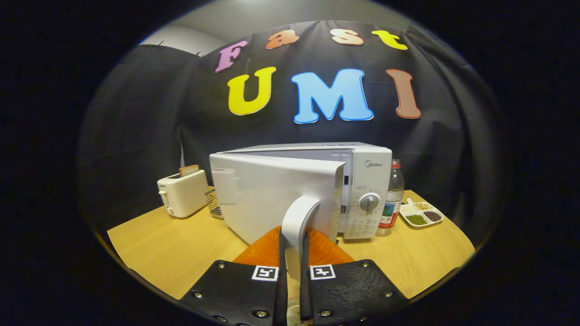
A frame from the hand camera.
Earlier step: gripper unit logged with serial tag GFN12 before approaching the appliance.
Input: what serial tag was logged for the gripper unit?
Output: serial tag GFN12
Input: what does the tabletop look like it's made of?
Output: It looks like light-coloured wood or a wood-effect laminate.
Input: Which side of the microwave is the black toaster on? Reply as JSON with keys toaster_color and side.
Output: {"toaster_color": "white, not black", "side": "left"}
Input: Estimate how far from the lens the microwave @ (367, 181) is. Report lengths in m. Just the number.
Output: 0.245
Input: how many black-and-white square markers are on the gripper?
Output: two markers
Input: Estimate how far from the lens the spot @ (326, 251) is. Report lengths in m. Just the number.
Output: 0.087
